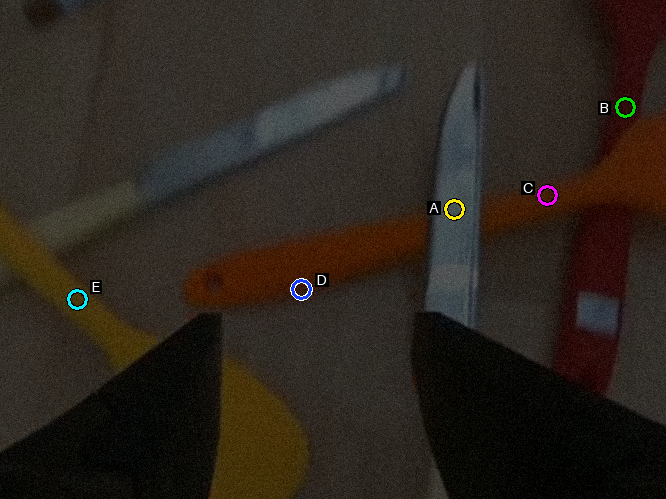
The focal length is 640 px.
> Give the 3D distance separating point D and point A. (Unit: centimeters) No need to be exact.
6cm
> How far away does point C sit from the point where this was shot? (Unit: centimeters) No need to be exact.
21cm
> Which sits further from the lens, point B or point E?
point B
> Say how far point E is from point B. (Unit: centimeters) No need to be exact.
20cm
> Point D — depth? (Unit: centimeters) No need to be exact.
22cm
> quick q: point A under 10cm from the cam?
no
